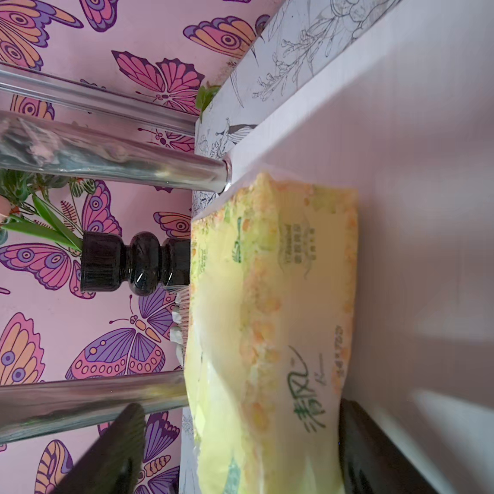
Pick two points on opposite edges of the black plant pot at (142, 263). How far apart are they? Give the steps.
True size ≈ 9.4 cm
Opposite edges: (134, 293), (136, 234)
Apparent size = √((136 - 134)² + (293 - 234)²) = 59 px
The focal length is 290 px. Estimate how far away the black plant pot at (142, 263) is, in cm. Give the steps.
Distance = focal length × true size / apparent size = 290 × 9.4 / 59 = 46.2 cm
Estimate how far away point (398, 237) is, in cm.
9.8
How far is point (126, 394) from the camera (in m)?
0.209
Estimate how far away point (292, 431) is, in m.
0.081
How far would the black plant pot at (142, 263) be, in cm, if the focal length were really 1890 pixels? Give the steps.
Distance = focal length × true size / apparent size = 1890 × 9.4 / 59 = 301.1 cm
